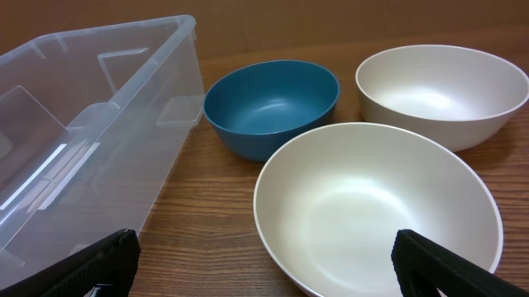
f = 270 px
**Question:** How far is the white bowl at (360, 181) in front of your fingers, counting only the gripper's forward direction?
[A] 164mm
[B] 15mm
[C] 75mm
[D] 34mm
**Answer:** [A]

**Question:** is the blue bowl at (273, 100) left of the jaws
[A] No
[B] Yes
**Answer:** [A]

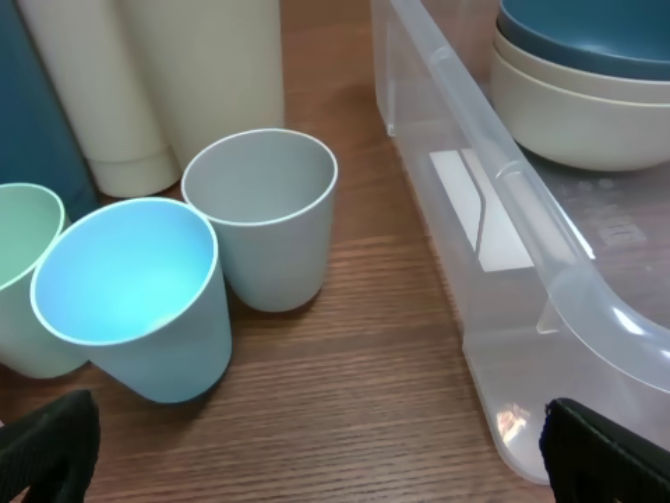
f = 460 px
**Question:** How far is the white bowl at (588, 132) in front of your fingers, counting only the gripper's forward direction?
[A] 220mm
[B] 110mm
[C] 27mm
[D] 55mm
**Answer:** [A]

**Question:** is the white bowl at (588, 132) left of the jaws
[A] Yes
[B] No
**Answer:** [B]

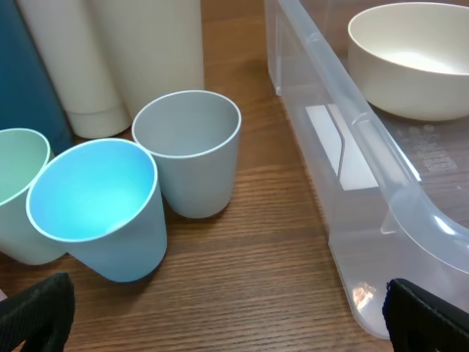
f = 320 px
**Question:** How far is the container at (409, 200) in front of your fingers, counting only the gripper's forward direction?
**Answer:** 27mm

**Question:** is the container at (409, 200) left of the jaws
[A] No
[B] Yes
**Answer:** [A]

